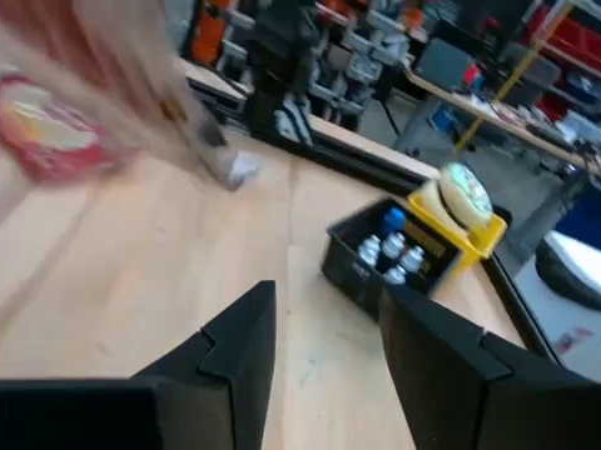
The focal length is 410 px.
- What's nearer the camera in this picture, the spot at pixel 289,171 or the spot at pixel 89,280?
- The spot at pixel 89,280.
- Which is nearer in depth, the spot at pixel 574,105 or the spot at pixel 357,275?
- The spot at pixel 357,275.
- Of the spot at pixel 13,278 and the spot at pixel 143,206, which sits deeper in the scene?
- The spot at pixel 143,206.
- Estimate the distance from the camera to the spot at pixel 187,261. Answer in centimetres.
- 34.5cm.
